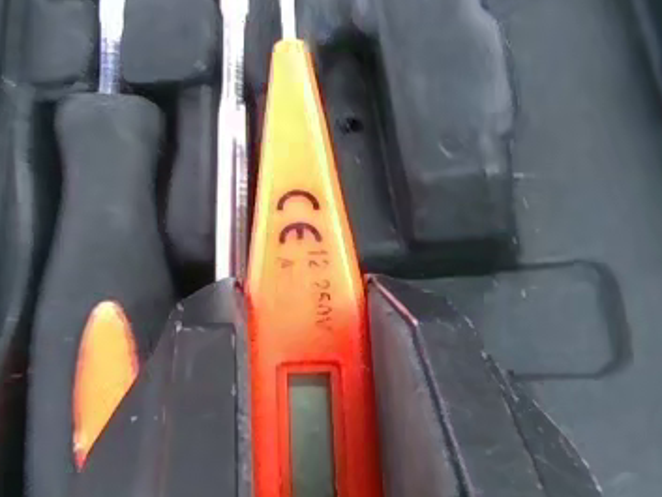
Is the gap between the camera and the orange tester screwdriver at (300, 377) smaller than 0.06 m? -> No
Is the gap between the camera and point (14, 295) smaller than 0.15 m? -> Yes
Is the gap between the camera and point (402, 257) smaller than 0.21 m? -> Yes
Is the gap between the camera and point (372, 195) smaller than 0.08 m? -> No
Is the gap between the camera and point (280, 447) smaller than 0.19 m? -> Yes
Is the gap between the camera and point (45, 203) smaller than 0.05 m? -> No
